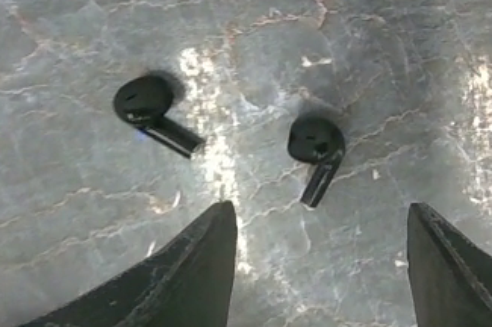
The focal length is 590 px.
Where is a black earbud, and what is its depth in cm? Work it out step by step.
Pixel: (141, 103)
Opposite edges: (149, 135), (173, 94)
Span in pixels = √((173 - 149)² + (135 - 94)²) = 48 px
Physical span ≈ 1.6 cm
Distance from the camera = focal length × physical span / span in pixels = 590 × 1.6 / 48 = 19.7 cm
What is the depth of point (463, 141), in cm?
18.8
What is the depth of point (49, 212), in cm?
20.8
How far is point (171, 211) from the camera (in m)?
0.203
